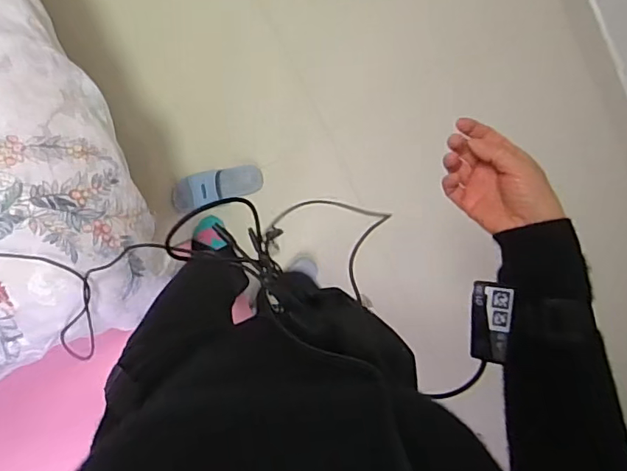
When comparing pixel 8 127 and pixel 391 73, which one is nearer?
pixel 8 127

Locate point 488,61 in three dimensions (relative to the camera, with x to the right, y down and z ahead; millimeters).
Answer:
(603, -602, 1849)

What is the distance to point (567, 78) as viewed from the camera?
167.6 centimetres

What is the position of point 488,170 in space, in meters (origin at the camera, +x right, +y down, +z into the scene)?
(0.168, -0.062, 0.514)

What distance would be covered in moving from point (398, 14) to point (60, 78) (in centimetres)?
149.6

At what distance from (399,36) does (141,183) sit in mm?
1143

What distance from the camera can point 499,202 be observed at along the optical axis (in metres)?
0.503

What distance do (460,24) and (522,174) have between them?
5.217 ft

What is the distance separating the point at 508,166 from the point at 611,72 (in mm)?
1316

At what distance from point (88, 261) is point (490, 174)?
2.099ft

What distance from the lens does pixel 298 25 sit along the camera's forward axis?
206.6 cm

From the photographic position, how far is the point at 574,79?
166.3 centimetres

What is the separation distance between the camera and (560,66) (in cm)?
167.6

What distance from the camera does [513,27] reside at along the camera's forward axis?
173.7cm

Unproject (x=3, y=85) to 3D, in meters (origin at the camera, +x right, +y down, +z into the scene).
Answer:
(-0.492, -0.237, 0.777)

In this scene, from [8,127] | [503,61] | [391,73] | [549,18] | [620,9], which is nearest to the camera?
[8,127]

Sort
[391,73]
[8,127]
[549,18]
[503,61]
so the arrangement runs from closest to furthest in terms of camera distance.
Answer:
[8,127], [549,18], [503,61], [391,73]

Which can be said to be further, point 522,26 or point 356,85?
point 356,85

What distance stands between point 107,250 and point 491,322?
0.645 meters

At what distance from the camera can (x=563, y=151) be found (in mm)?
1824

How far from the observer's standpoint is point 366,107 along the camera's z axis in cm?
206.5

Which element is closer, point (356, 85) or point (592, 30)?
point (592, 30)

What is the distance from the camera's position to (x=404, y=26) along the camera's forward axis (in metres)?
1.993
